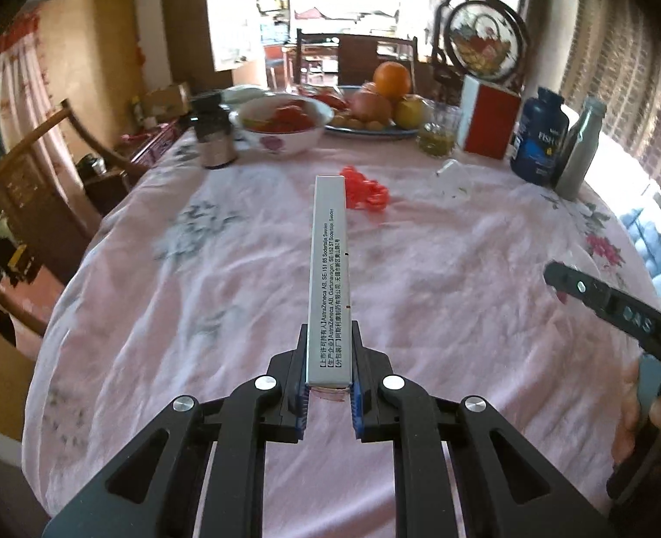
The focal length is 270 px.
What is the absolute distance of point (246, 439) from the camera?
0.05 m

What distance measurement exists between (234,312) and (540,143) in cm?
50.0

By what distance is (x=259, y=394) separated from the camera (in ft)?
0.24

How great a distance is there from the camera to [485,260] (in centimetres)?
24.7

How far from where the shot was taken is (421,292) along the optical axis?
223 mm

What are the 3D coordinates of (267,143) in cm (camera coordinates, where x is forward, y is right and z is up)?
(32.1, -8.3, 16.6)

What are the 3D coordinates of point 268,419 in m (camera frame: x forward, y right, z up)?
(0.067, -0.018, -0.043)

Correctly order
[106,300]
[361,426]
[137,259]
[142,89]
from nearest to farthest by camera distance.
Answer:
[361,426], [106,300], [137,259], [142,89]

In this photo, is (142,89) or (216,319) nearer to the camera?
(216,319)

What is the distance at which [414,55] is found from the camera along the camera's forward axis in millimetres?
865

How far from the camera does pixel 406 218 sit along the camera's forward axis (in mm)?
283

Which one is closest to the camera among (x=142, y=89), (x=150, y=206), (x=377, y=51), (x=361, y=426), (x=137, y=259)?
(x=361, y=426)

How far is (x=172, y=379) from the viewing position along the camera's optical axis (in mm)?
165

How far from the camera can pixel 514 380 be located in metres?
0.17

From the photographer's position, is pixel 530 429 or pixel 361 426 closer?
pixel 361 426

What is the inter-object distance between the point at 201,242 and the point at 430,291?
22.9cm

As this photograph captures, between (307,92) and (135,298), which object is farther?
(307,92)

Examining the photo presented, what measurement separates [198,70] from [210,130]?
6.726 ft

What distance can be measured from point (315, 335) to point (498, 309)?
7.97 inches

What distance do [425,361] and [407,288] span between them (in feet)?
0.22

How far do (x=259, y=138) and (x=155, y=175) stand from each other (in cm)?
17.2

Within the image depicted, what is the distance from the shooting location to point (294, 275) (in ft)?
0.76

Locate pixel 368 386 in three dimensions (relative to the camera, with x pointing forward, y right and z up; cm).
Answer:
(7.9, 1.2, -3.7)
